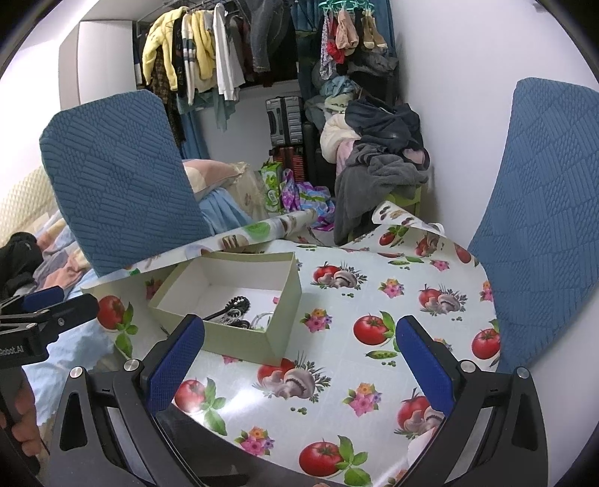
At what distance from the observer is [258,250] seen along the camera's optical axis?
0.637 metres

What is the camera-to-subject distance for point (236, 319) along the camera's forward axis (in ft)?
1.450

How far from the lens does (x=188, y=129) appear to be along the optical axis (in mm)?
2121

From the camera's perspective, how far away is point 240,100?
6.444 feet

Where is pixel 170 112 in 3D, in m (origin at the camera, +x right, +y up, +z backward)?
(-0.998, 1.082, -1.369)

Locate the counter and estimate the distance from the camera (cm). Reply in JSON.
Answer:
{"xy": [374, 330], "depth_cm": 39.4}

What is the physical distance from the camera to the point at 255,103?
197.4 centimetres

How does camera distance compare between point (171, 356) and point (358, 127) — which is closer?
point (171, 356)

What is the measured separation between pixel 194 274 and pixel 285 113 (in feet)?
4.925

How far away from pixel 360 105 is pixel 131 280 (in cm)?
123.8

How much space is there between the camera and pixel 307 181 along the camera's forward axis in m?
1.821

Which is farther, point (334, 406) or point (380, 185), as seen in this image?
point (380, 185)

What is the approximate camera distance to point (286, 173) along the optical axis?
163.6 cm

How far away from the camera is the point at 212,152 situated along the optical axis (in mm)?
2436

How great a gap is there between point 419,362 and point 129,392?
4.37 inches

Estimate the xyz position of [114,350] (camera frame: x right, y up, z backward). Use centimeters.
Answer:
(-36.1, -19.9, -31.4)

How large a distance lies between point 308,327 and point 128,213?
434 mm

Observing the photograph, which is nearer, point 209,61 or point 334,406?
point 334,406
